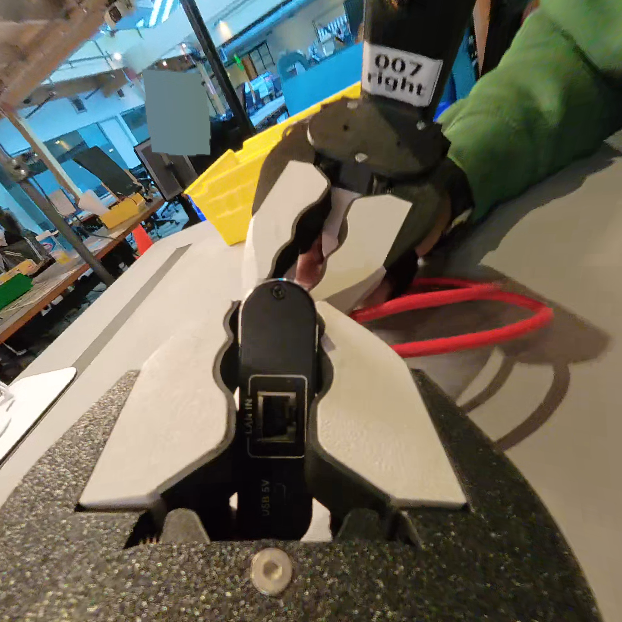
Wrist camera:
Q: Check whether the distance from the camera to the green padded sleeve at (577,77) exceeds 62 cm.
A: No
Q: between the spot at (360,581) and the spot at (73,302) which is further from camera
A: The spot at (73,302)
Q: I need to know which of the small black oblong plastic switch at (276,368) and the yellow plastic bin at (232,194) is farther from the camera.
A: The yellow plastic bin
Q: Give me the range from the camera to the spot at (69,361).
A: 45.7 cm
